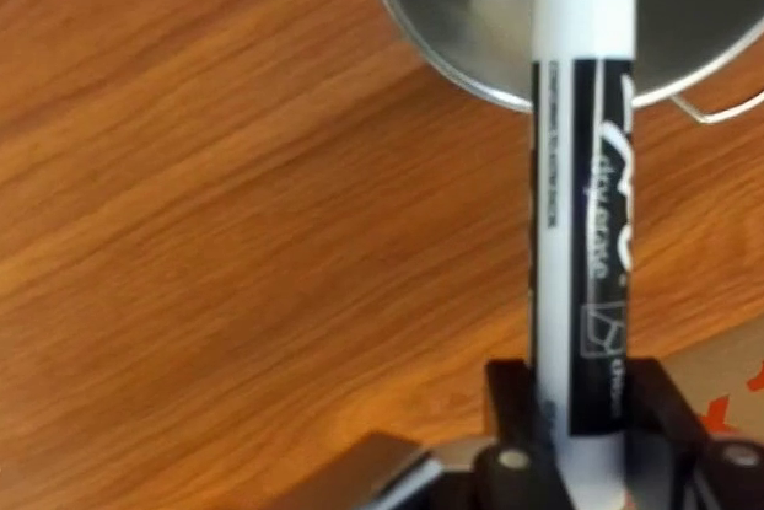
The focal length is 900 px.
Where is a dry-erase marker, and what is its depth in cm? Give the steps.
Pixel: (584, 242)
Edge pixels: (534, 197), (633, 197)
Apparent span = 633 − 534 = 99 px
Actual span ≈ 1.7 cm
Distance from the camera = focal length × actual span ÷ apparent span = 900 × 1.7 ÷ 99 = 15.5 cm
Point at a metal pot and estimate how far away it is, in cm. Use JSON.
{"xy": [450, 1], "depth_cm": 21.9}
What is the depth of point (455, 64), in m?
0.19
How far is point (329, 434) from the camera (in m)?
0.34
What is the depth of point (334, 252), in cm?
29.0
